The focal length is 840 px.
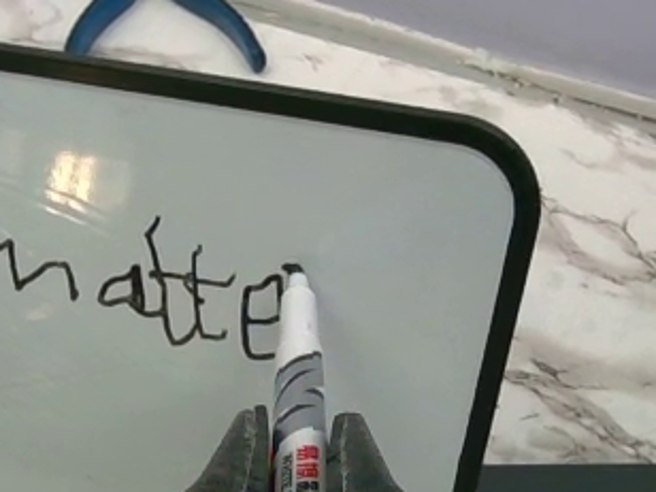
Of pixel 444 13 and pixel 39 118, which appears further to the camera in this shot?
pixel 444 13

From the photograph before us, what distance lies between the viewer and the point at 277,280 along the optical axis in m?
0.199

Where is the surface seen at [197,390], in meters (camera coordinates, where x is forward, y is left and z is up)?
(0.215, 0.034, -0.038)

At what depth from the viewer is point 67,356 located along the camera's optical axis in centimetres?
22.0

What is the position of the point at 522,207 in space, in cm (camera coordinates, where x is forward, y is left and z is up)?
(17.9, -4.2, 0.8)

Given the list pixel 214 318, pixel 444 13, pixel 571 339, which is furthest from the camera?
pixel 444 13

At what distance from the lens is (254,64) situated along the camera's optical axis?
52.9 centimetres

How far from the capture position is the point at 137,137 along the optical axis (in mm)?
193

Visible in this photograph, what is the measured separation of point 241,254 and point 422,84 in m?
0.361

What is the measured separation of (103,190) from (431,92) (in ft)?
1.176

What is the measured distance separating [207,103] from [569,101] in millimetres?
394

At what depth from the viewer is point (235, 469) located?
115 mm

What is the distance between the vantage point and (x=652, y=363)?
15.65 inches

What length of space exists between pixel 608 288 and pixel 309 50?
0.248 m

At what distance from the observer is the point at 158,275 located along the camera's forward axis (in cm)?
20.5

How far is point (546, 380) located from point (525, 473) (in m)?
0.072

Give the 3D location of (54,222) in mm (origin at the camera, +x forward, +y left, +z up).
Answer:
(206, 67, 5)

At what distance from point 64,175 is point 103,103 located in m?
0.021

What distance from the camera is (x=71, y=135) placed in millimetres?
196

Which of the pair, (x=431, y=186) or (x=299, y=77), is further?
(x=299, y=77)

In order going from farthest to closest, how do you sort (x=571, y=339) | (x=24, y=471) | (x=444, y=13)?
1. (x=444, y=13)
2. (x=571, y=339)
3. (x=24, y=471)

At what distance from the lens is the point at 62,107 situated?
0.636ft

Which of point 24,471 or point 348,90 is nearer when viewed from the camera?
point 24,471
